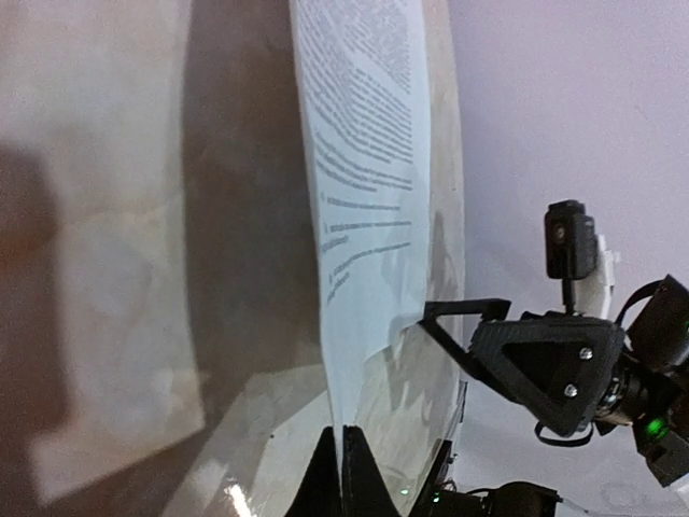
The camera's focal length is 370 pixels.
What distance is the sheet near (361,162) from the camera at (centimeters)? 15.9 cm
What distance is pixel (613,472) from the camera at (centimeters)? 44.7 cm
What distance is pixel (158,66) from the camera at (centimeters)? 6.7 cm
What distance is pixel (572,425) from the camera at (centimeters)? 14.8 cm
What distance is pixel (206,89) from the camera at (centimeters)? 8.0 cm
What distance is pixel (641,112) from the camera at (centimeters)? 31.1 cm
